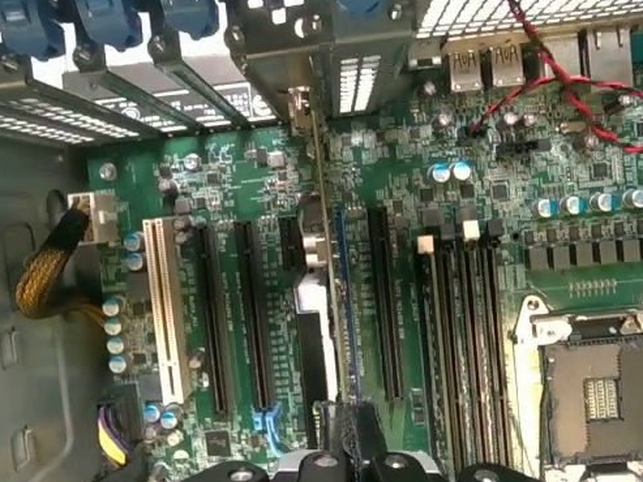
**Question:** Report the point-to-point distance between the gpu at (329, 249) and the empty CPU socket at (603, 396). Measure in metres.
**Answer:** ~0.163m.

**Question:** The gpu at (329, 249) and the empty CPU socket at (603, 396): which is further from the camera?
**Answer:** The empty CPU socket.

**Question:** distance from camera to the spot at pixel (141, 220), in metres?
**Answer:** ~0.245m.

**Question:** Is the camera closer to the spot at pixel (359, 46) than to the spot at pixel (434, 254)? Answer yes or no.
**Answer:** Yes.

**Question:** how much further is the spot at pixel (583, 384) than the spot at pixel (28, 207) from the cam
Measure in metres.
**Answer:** ~0.033m.

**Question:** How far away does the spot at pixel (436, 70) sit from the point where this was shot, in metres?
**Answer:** ~0.224m.

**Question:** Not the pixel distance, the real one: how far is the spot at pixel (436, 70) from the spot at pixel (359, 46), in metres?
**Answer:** ~0.101m.

